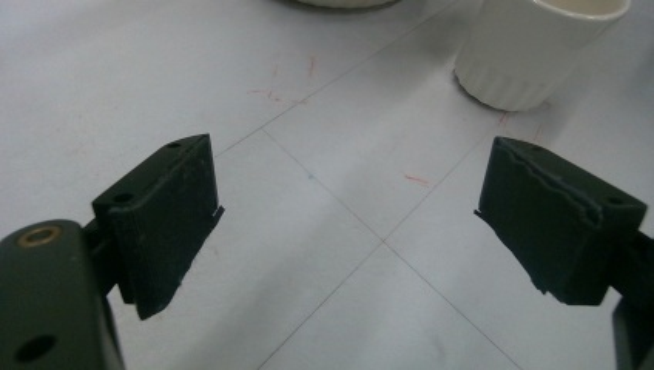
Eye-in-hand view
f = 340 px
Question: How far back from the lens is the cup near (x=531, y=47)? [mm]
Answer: about 171 mm

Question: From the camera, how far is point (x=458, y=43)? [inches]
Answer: about 9.7 in

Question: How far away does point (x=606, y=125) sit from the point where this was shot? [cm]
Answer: about 21.7 cm

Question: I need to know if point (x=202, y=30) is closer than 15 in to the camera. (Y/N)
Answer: Y

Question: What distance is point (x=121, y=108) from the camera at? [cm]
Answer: about 18.7 cm

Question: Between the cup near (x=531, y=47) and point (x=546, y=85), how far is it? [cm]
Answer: about 3.1 cm

